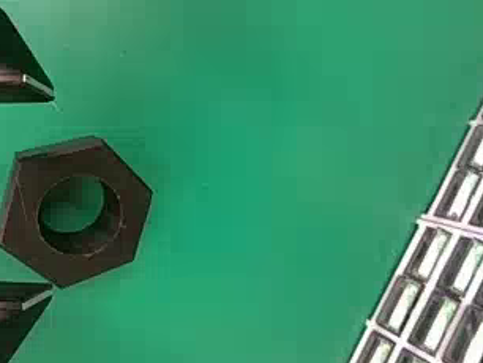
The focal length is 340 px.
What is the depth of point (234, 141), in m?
0.31
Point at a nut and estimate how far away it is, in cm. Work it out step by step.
Location: (70, 256)
Edges: (55, 283), (94, 137)
Size in the image = sqrt((94 - 55)**2 + (283 - 137)**2) = 151 px
Physical size ~ 9.6 cm
Distance from the camera = focal length * physical size / size in the image = 340 * 9.6 / 151 = 21.6 cm
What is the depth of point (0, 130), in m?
0.23
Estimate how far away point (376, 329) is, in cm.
45.7
